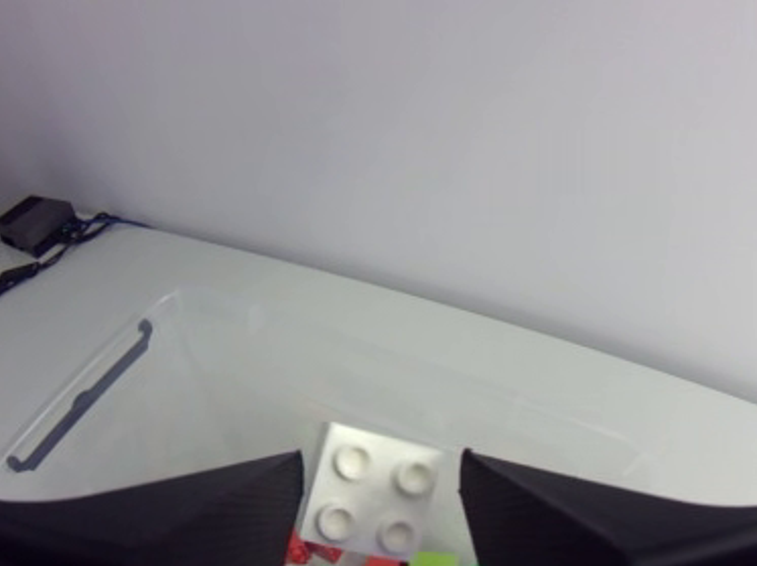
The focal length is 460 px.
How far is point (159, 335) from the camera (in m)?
0.25
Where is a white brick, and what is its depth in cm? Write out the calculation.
Pixel: (378, 493)
Edges: (311, 479), (426, 509)
Apparent span = sqrt((426 - 311)**2 + (509 - 479)**2) = 119 px
Real span ~ 3.3 cm
Depth = focal length * real span / apparent span = 460 * 3.3 / 119 = 12.8 cm
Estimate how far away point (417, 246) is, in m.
0.49
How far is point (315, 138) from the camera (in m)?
0.45
